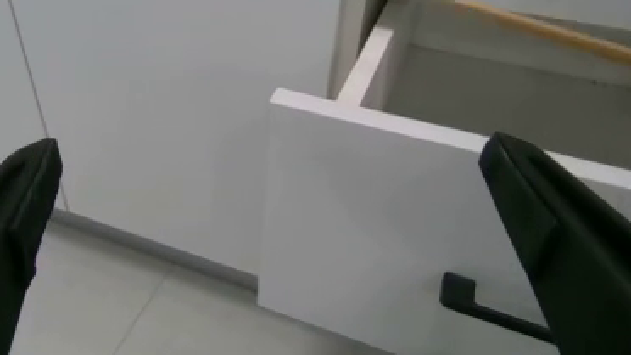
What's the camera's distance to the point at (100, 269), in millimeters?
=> 801
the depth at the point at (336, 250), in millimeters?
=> 388
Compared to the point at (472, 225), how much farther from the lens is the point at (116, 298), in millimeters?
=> 429
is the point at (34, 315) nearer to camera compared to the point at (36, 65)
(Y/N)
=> N.
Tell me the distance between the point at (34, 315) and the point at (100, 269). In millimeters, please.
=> 114
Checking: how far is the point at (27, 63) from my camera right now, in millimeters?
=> 614
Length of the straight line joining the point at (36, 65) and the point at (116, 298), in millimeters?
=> 350
